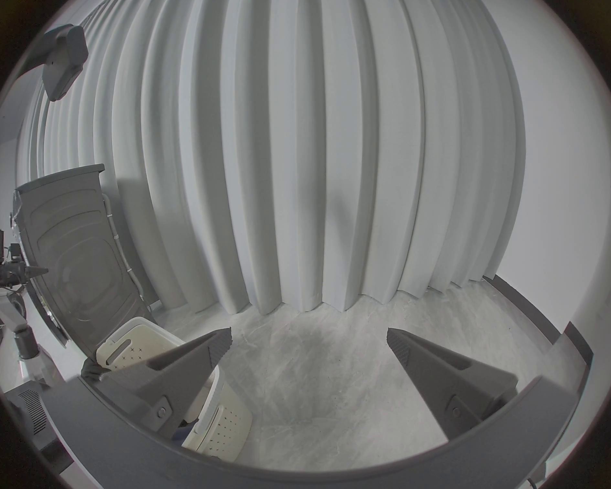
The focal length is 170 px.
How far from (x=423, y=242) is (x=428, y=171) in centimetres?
33.4

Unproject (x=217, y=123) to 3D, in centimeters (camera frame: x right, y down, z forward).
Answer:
(-32.9, -45.0, 50.1)

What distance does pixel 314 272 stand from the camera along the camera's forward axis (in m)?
0.743

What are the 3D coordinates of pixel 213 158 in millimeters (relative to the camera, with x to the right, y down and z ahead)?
(-342, -319, 540)

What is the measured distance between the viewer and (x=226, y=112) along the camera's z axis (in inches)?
18.68

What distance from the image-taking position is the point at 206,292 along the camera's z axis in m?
0.800

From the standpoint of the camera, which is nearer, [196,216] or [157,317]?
[196,216]

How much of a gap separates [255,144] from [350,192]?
0.378m

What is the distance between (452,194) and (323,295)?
785 mm

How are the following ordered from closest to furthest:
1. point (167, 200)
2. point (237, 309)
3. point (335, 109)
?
1. point (335, 109)
2. point (167, 200)
3. point (237, 309)

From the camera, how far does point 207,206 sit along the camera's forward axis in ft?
1.885

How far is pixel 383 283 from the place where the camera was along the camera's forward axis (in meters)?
0.791

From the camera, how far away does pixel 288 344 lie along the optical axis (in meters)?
0.661

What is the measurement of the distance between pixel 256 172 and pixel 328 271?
518 mm

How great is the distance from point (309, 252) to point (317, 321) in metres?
0.356

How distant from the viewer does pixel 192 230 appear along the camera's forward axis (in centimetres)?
68.9

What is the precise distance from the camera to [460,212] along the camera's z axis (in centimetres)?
65.4

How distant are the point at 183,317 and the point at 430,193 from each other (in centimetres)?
140.3

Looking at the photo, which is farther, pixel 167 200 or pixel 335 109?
pixel 167 200

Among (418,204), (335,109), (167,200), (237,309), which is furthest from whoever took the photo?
(237,309)

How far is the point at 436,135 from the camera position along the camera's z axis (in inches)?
20.80

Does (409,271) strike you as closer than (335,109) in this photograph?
No

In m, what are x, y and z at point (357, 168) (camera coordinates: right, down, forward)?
(0.178, -0.264, 0.541)
